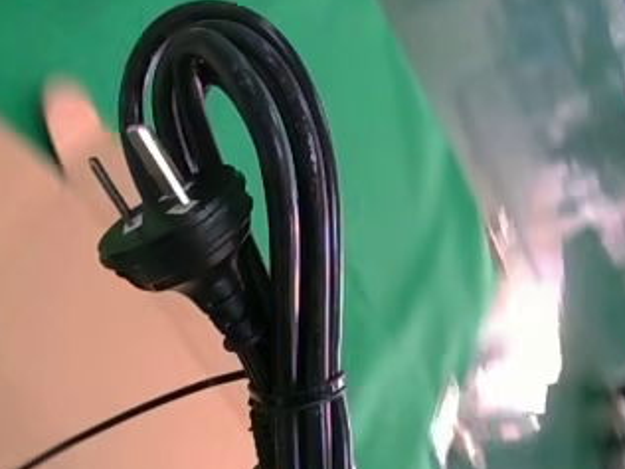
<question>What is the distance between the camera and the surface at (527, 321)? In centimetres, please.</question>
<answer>It's 319.7 cm away.</answer>
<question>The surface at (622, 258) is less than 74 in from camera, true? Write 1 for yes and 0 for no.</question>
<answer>0</answer>
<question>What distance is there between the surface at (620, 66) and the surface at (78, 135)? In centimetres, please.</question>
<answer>Close to 558.2 cm.</answer>
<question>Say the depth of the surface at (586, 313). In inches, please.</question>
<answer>I'd estimate 148.7 in.</answer>
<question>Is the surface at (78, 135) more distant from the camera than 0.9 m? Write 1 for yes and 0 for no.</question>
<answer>0</answer>
